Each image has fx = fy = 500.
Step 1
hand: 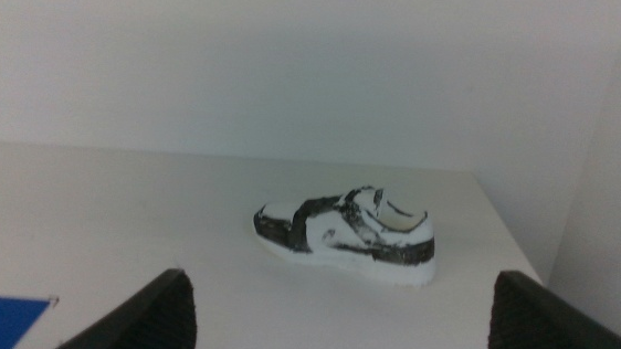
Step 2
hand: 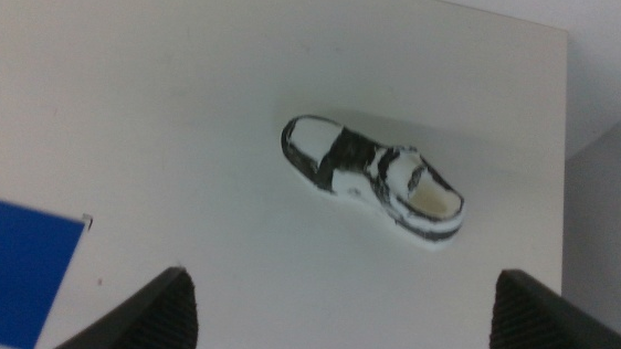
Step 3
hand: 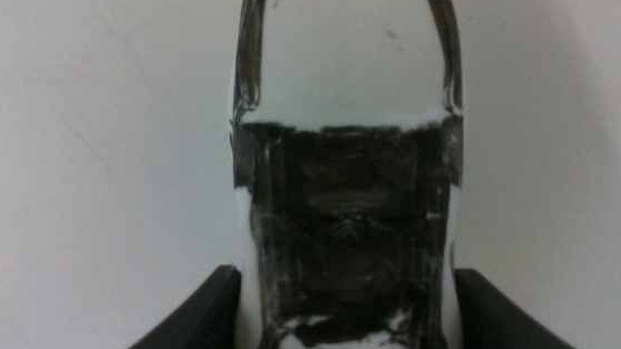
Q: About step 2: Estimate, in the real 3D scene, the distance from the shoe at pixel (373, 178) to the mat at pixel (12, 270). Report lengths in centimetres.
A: 28.7 centimetres.
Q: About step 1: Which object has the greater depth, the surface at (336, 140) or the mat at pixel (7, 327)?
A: The surface at (336, 140).
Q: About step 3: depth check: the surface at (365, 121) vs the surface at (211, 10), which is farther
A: The surface at (211, 10).
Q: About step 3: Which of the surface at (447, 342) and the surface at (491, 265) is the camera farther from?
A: The surface at (491, 265).
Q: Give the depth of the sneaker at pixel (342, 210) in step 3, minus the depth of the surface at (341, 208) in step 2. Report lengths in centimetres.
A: -33.9 centimetres.
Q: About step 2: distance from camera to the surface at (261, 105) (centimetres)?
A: 46.5 centimetres.
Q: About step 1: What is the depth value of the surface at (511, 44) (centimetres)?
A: 59.6 centimetres.
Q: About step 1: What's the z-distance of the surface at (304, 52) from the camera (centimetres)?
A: 60.9 centimetres.
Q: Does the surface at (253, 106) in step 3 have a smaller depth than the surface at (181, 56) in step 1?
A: Yes.
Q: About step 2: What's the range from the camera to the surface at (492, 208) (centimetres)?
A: 44.0 centimetres.
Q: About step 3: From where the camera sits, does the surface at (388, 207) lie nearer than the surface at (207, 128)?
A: Yes.
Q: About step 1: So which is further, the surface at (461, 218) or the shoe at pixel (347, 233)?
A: The surface at (461, 218).
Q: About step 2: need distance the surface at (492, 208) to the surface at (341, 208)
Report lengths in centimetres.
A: 13.4 centimetres.
